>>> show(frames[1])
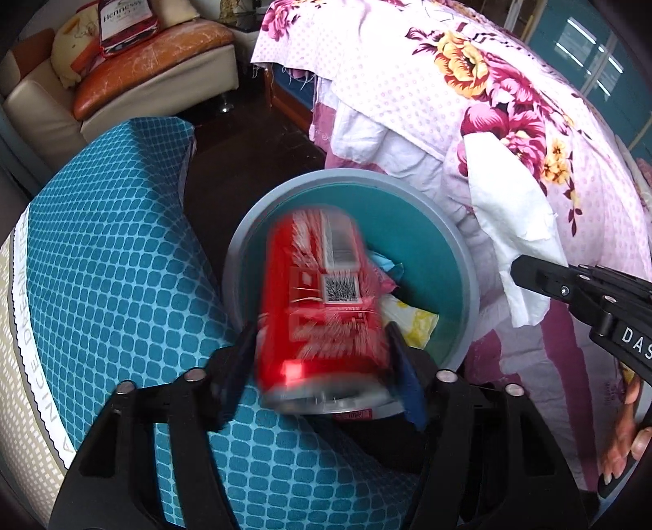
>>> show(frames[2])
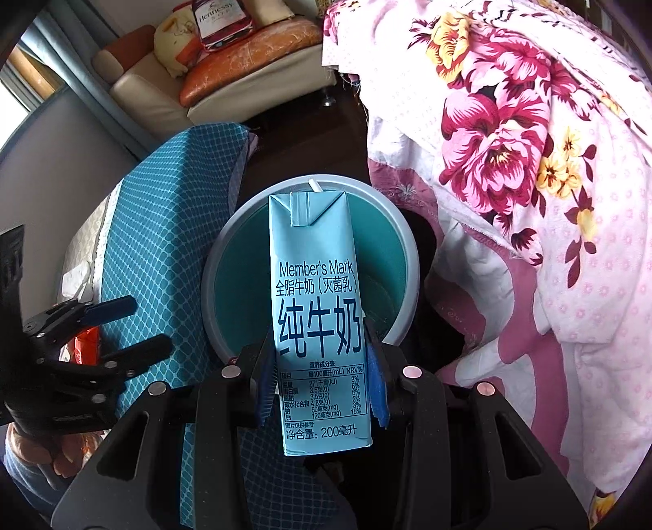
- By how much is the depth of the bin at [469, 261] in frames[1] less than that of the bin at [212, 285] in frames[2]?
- 5 cm
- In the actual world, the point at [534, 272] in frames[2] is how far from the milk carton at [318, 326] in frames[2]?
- 18 cm
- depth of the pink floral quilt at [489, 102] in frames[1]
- 18 cm
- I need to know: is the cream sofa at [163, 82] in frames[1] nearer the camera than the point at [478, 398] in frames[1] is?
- nope
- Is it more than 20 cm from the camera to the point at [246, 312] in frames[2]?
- yep
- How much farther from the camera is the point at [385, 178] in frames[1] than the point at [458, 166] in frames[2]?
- 7 cm
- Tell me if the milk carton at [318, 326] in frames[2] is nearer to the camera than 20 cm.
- yep
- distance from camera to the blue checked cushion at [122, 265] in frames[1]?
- 14 cm
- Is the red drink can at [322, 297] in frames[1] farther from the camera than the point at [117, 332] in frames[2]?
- nope
